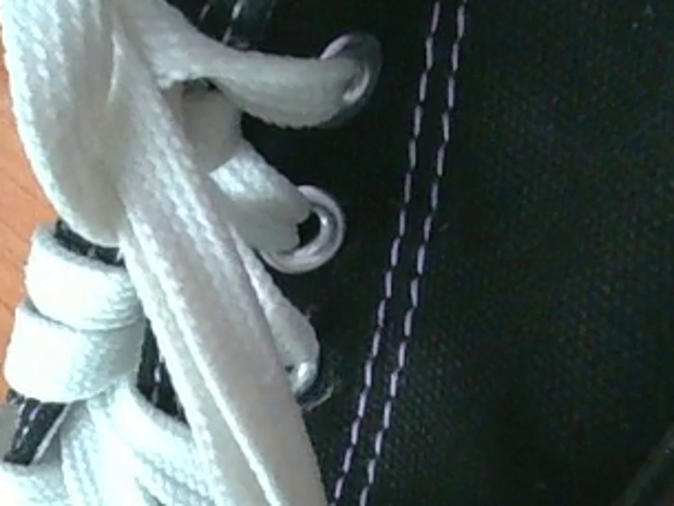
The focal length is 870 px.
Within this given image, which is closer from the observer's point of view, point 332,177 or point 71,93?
point 71,93

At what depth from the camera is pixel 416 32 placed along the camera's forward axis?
0.277 feet

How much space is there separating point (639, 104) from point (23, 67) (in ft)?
0.166

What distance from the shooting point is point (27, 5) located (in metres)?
0.067

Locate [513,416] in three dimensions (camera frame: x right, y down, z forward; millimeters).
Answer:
(17, 16, 83)

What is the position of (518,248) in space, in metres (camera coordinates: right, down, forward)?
(0.017, 0.000, 0.082)

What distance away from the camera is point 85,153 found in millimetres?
70

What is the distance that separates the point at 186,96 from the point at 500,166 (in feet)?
0.099

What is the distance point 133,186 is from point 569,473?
4.7 cm

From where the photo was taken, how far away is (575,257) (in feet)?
0.257

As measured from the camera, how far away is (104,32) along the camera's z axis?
0.068 metres

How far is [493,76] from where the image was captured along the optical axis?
8.3cm

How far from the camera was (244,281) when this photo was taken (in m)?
0.076

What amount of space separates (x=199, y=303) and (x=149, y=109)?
17mm

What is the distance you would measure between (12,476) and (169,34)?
2.35 inches

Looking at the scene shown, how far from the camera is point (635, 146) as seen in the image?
0.245 feet

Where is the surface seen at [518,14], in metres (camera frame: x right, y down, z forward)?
(0.017, -0.022, 0.081)

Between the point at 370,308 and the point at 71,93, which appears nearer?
the point at 71,93

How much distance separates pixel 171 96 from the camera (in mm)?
74

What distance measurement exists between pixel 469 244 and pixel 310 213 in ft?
0.054
